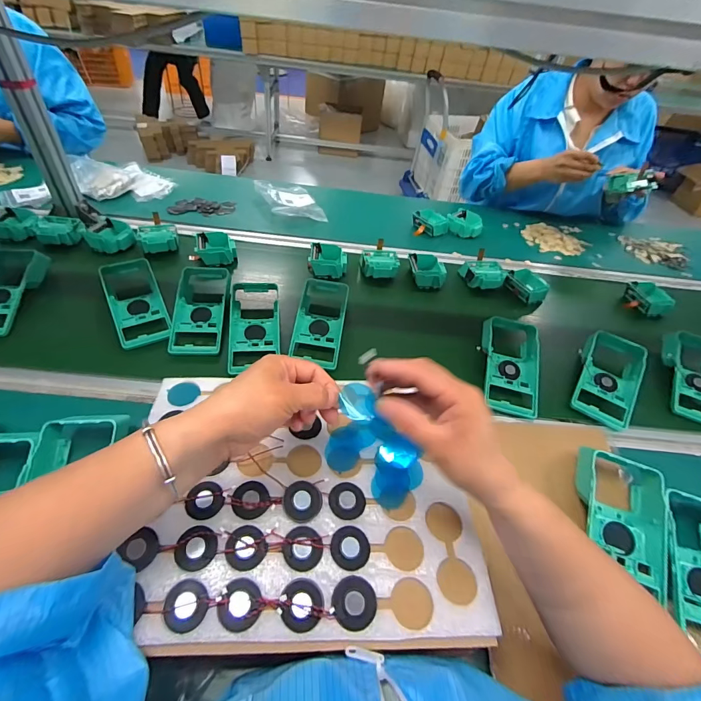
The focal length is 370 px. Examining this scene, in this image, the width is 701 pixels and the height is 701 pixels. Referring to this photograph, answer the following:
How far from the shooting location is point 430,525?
0.357m

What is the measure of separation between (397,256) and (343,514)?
1.937 feet

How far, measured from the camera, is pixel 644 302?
843mm

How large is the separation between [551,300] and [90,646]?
0.984 m

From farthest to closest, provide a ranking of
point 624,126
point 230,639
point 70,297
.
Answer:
point 624,126 → point 70,297 → point 230,639

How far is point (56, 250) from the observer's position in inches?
29.41

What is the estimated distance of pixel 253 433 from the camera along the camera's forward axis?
269 millimetres

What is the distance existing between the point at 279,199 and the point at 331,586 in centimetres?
84.2

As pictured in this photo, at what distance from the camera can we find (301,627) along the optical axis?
293 millimetres

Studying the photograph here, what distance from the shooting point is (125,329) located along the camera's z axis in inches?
23.45

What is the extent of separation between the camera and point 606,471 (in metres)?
0.554

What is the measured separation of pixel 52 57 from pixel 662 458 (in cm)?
168.5

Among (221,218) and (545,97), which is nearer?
(221,218)

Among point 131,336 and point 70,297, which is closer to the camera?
point 131,336

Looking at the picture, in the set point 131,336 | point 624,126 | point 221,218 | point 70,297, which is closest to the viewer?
point 131,336

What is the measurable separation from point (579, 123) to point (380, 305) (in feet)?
2.534

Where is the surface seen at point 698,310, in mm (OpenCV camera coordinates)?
(753, -89, 847)

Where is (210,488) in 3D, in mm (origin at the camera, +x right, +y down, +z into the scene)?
(-132, 128, 346)

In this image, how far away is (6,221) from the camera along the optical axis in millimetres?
753

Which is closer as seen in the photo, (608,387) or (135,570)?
(135,570)

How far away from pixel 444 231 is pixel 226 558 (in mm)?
891

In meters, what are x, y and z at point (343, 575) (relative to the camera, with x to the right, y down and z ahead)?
(-0.007, 0.187, 0.317)

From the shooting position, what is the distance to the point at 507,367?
25.05 inches
